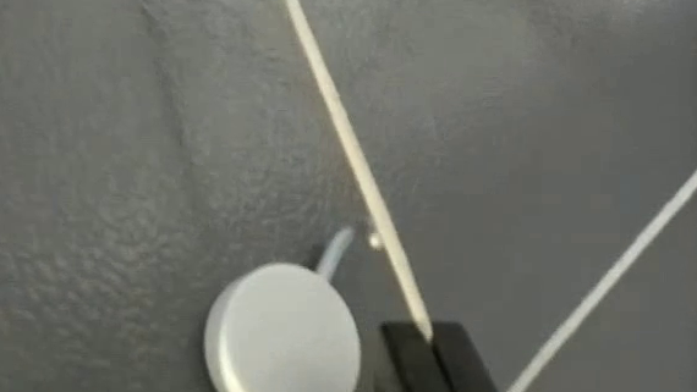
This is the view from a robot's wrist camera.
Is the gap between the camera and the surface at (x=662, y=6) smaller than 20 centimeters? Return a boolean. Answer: False
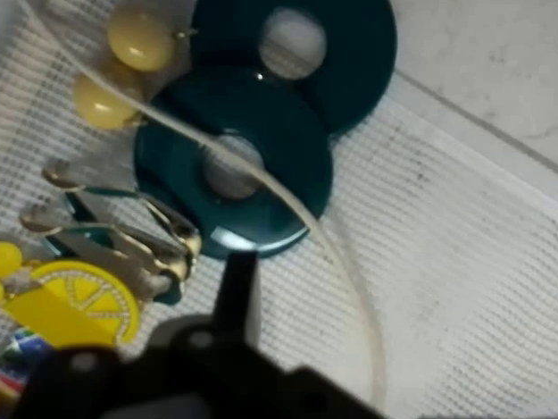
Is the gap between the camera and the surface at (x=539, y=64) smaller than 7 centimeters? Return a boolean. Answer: False
